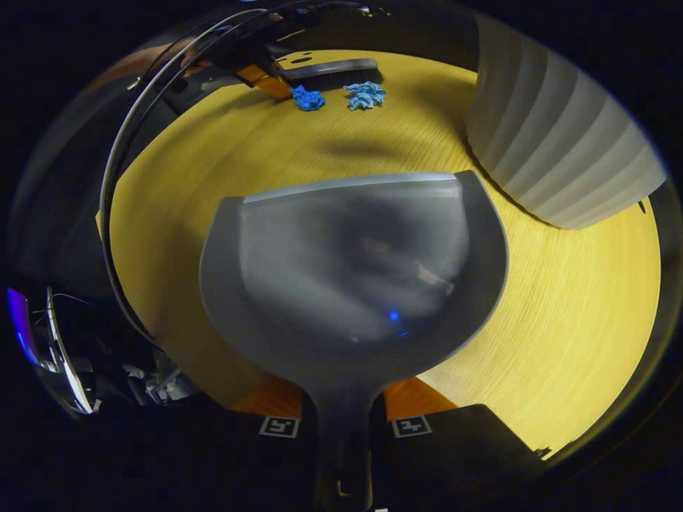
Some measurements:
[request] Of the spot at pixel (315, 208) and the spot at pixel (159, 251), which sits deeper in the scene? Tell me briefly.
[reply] That would be the spot at pixel (159, 251).
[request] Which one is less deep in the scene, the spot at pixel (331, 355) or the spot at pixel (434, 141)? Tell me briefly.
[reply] The spot at pixel (331, 355), by the look of it.
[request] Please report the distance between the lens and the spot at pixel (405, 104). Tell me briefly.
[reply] The depth is 20.1cm.
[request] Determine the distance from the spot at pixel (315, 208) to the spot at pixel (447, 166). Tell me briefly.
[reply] Approximately 12.2cm.
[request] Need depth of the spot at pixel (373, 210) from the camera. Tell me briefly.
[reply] That's 15.3cm.
